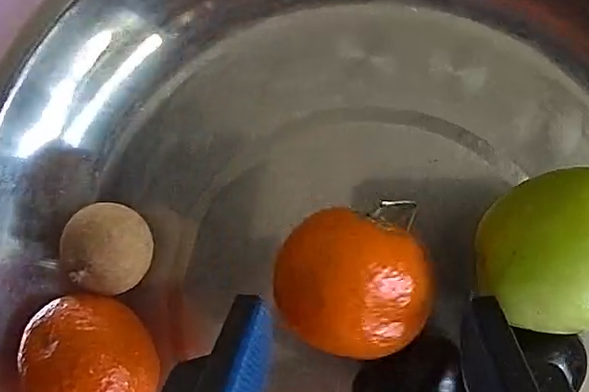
- To tow the tangerine at (351, 278) over to the green fruit at (576, 248), which way should the robot drag it, right or left?
- right
- Is the list [the tangerine at (351, 278), the green fruit at (576, 248)] already sorted by image x from smallest to largest, with x growing rightward?
- yes
